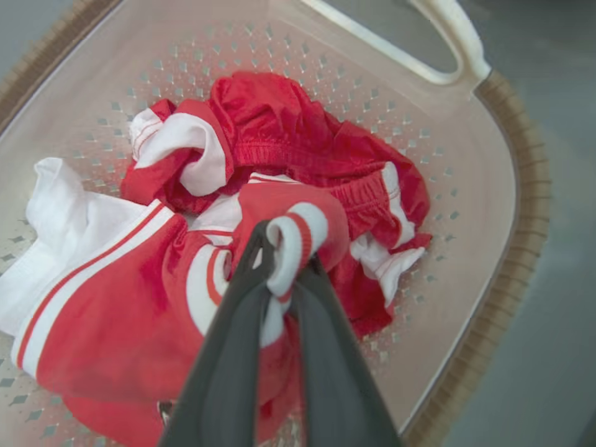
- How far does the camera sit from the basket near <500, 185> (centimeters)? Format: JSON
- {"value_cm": 16.1}
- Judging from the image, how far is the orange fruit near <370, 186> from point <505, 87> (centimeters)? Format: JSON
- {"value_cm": null}
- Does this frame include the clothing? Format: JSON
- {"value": true}
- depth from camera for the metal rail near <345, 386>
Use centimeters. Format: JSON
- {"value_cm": null}
